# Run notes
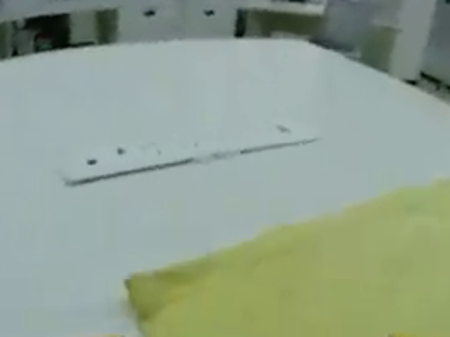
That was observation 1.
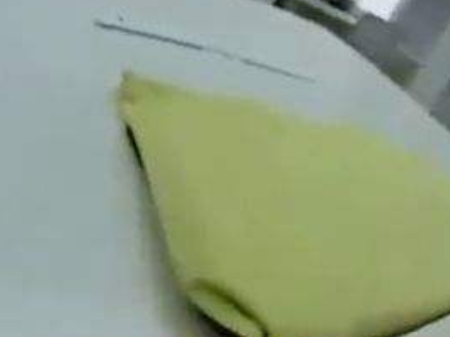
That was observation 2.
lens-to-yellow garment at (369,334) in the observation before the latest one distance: 7.2 inches
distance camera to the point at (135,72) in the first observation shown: 24.1 inches
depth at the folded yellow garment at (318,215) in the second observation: 8.1 inches
